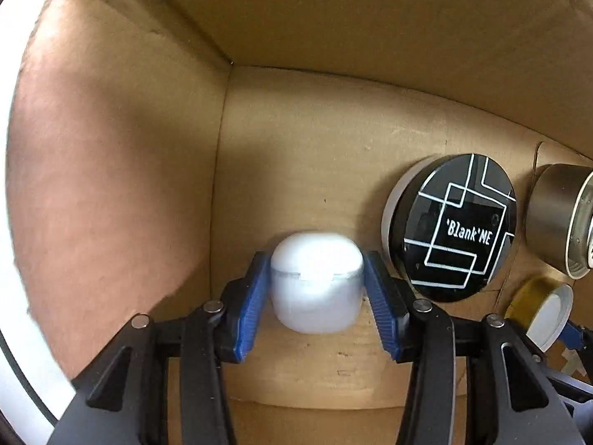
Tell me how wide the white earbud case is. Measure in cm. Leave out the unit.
4.2

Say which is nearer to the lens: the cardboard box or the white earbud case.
cardboard box

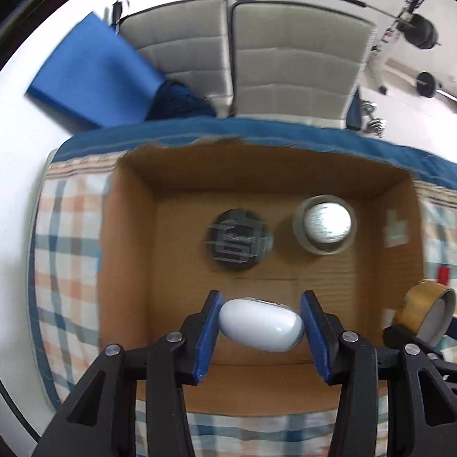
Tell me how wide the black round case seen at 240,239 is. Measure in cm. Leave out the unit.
7.3

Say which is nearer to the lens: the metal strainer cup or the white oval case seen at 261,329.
white oval case

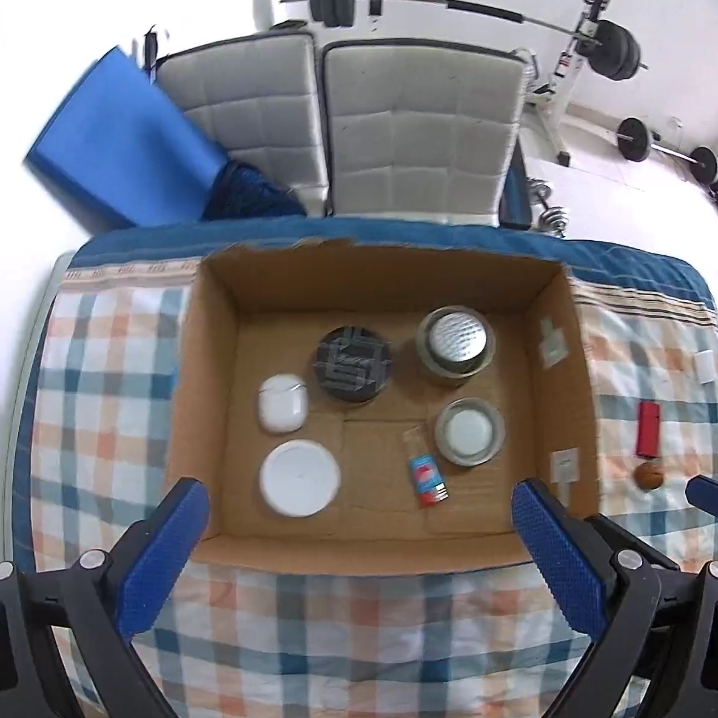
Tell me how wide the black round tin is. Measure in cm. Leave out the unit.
7.2

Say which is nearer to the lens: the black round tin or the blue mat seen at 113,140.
black round tin

